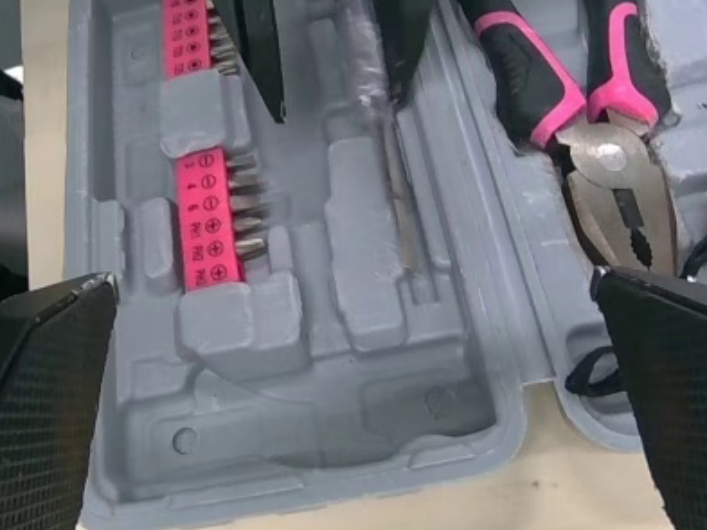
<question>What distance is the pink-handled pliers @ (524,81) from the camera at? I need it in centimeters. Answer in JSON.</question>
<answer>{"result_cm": 20.4}</answer>
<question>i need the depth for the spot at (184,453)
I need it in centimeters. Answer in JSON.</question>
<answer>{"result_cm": 19.3}</answer>
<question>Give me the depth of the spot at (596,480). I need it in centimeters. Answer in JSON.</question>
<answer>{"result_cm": 19.0}</answer>
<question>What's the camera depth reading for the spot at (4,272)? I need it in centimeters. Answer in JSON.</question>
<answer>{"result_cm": 36.0}</answer>
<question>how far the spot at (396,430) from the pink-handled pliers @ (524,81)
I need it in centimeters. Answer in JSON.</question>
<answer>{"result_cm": 10.4}</answer>
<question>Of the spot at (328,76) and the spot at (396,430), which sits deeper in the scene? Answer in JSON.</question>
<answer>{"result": "spot at (328,76)"}</answer>
